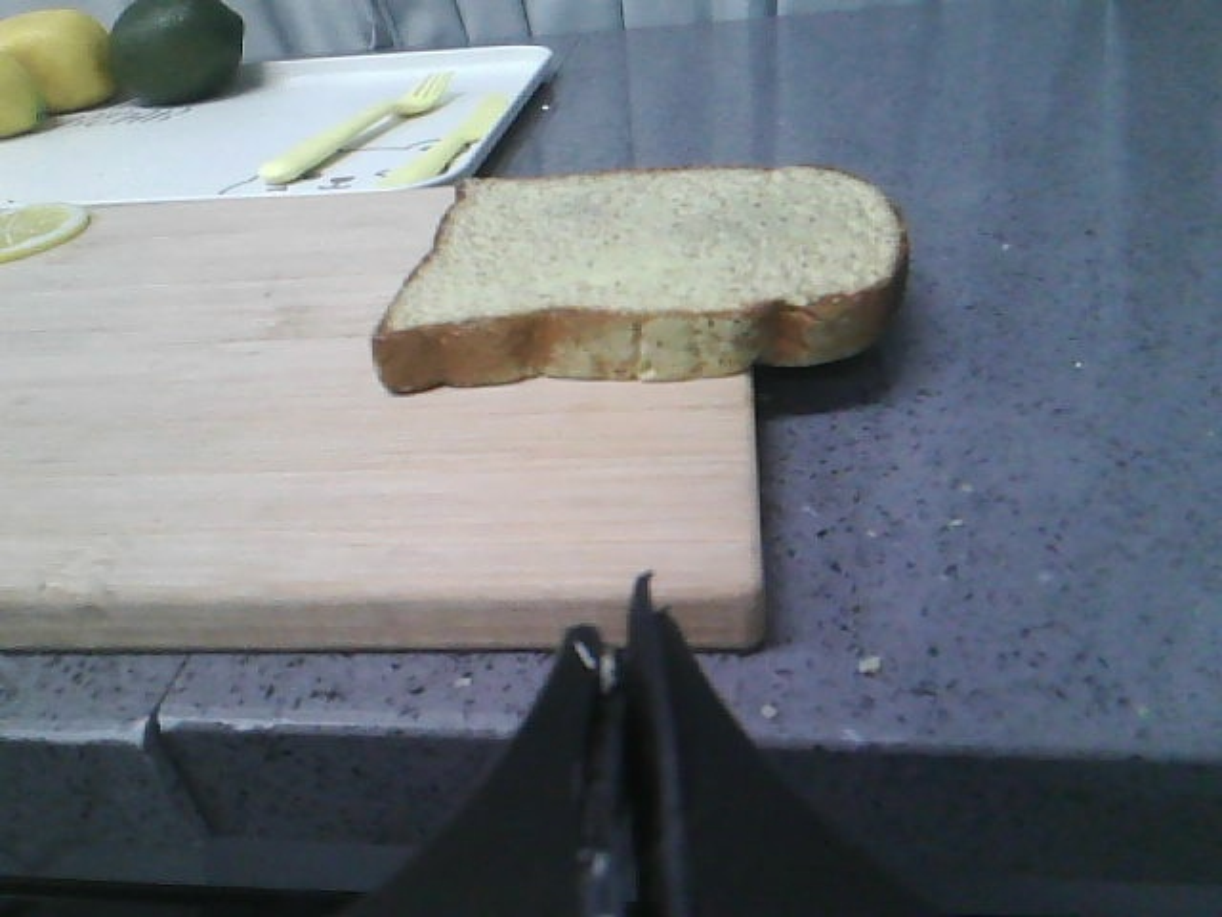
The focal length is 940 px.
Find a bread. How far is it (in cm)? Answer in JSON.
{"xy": [659, 272], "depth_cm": 26.6}
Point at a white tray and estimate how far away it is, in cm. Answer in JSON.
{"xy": [117, 153], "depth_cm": 53.3}
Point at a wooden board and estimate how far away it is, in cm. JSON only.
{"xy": [218, 486], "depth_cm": 22.6}
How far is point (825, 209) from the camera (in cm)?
28.9
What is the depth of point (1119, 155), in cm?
39.1
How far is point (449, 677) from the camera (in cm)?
18.9
